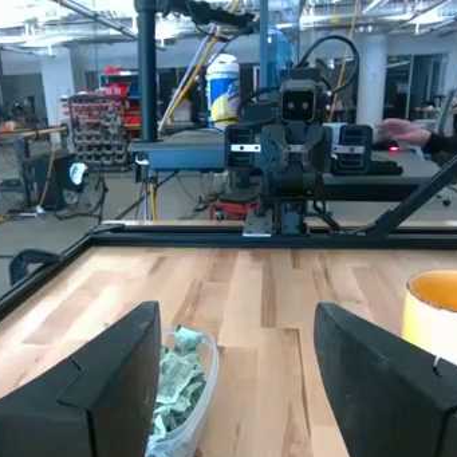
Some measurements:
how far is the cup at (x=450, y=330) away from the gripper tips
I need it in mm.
Looks like 226 mm.
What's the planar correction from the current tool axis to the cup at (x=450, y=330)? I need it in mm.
It's 150 mm right and 90 mm down.
